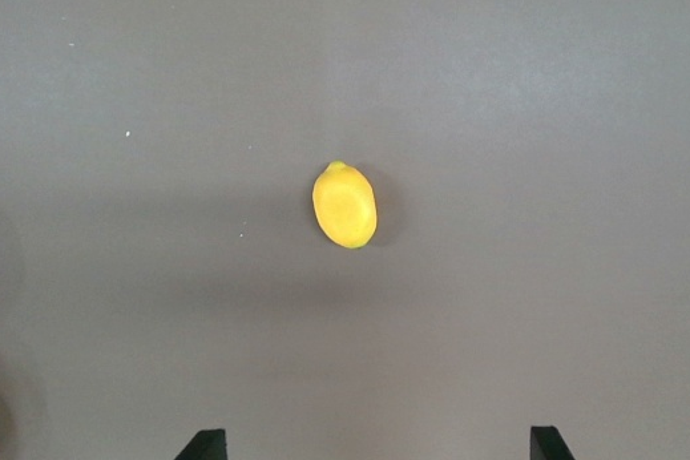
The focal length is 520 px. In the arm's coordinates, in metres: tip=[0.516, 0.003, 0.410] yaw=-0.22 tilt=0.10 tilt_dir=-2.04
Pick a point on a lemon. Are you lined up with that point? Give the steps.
Lemon: at (343, 193)
Where the gripper would land: (408, 223)
Offset right in the picture ≈ -0.062 m
Offset up in the picture ≈ 0.039 m
Picture right, in the arm's axes = (cos(yaw), sin(yaw)) = (cos(-0.22), sin(-0.22)) = (0.976, -0.218)
Picture up, in the arm's axes = (-sin(yaw), cos(yaw)) = (0.218, 0.976)
Move = offset right · picture right + offset up · picture up = -0.062 · (0.976, -0.218) + 0.039 · (0.218, 0.976) = (-0.052, 0.052) m
New position = tip + move = (0.516, 0.003) + (-0.052, 0.052) = (0.464, 0.055) m
Length of the move = √((-0.052)² + 0.052²) = 0.074 m
Lined up (within 0.02 m)? 0.074 ≥ 0.02, so no
